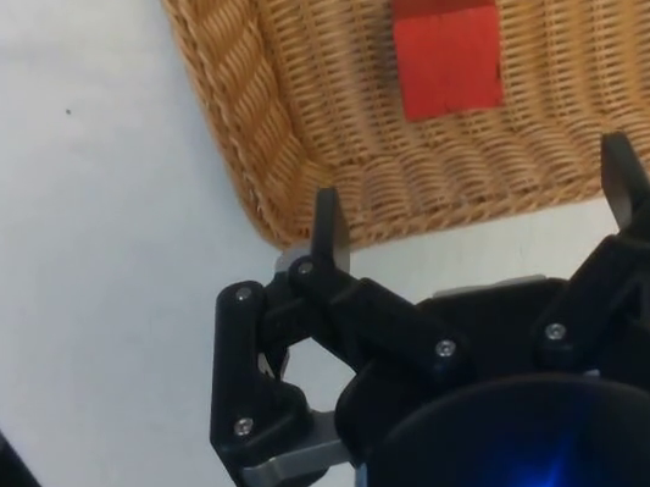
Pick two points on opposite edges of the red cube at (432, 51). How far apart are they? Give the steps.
True size ~ 5.0 cm
Endpoints: (395, 57), (499, 43)
Apparent size = sqrt((499 - 395)**2 + (57 - 43)**2) = 105 px
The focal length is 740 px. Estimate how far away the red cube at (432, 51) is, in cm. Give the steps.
Distance = focal length * true size / apparent size = 740 * 5.0 / 105 = 35.2 cm
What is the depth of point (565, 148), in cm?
41.6
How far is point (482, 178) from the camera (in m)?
0.414
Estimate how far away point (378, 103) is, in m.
0.425
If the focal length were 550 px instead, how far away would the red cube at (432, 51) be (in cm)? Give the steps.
Distance = focal length * true size / apparent size = 550 * 5.0 / 105 = 26.2 cm
